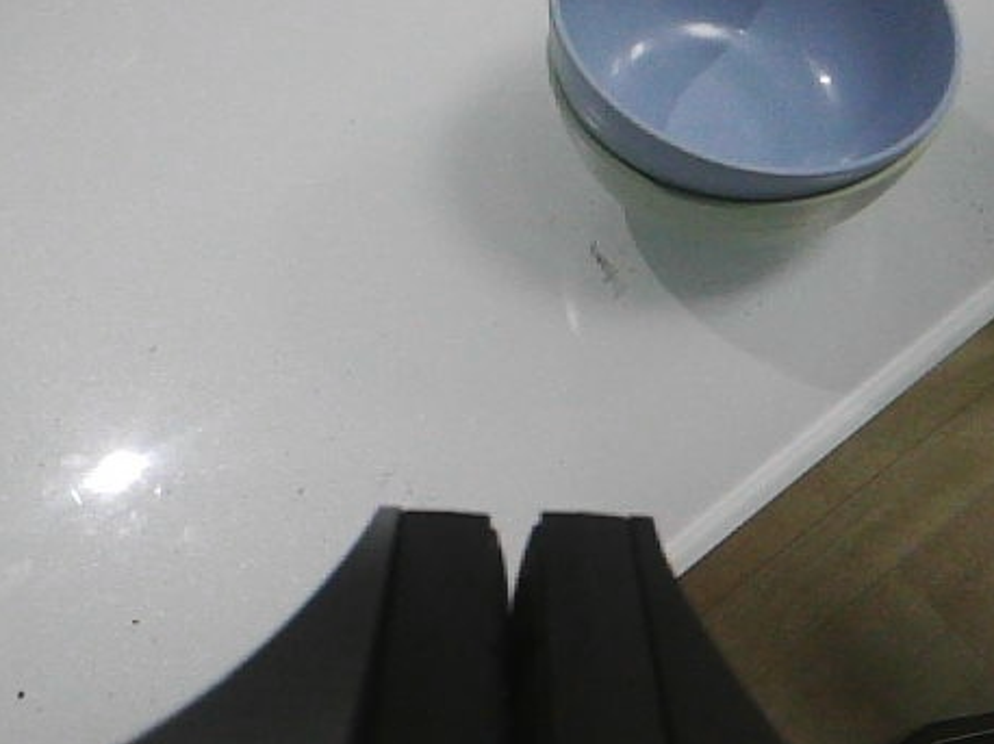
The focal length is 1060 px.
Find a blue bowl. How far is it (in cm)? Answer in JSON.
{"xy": [754, 44], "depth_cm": 39.9}
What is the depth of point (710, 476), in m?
0.340
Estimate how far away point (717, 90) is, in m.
0.395
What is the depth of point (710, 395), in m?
0.352
